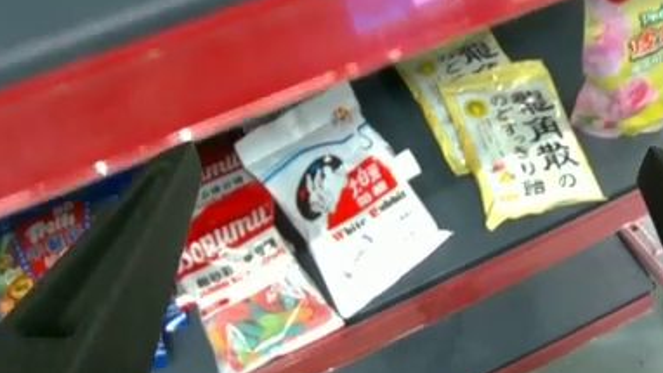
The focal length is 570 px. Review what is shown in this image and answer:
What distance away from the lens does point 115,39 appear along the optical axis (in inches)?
7.87

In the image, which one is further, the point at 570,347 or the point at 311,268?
the point at 570,347

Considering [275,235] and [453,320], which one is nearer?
[275,235]

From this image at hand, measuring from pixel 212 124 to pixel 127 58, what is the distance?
0.120 feet

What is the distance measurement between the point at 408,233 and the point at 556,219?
0.523ft

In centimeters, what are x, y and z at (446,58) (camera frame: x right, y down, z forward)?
(14.1, -15.5, 68.7)

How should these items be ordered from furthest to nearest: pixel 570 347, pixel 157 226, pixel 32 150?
pixel 570 347 → pixel 32 150 → pixel 157 226

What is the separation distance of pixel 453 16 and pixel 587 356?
2.991 ft

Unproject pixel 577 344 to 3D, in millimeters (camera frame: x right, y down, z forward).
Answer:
(414, 268, 926)

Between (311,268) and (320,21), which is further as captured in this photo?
(311,268)

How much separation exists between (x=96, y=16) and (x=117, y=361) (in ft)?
0.490

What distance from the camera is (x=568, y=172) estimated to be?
59.5cm

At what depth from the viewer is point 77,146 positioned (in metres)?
0.209

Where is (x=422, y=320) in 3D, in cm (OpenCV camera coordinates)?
(9.7, 14.2, 59.4)

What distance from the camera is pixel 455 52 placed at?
0.689m

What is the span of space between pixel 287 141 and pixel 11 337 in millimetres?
534

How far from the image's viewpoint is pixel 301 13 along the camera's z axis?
20.6cm

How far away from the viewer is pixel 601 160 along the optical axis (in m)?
0.618

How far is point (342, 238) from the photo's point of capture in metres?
0.573

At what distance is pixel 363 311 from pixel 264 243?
4.67 inches

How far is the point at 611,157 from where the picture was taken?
2.030 feet

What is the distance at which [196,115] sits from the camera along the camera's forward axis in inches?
8.45

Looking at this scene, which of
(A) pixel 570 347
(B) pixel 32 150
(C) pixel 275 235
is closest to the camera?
(B) pixel 32 150
